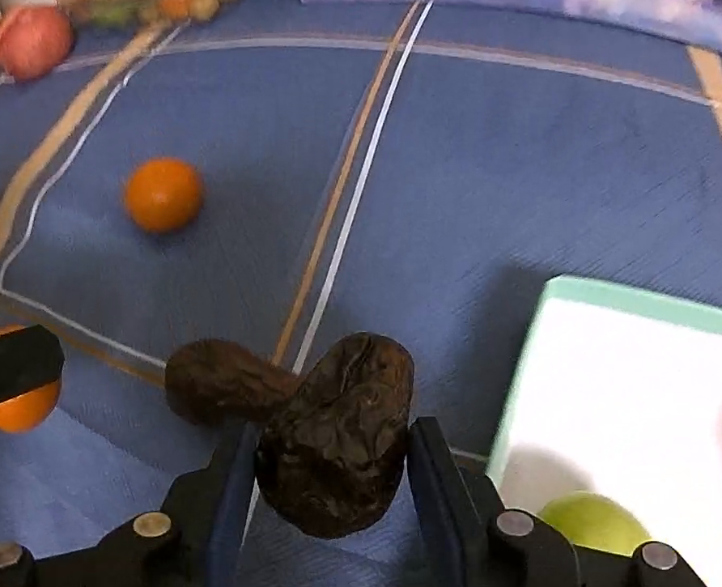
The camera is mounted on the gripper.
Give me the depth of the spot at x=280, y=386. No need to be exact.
Estimated at 7 inches.
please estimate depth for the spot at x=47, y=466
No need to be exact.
I'd say 7 inches.
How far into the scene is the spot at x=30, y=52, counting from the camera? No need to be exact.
13 inches from the camera.
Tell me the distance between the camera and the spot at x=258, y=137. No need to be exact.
Looks like 10 inches.
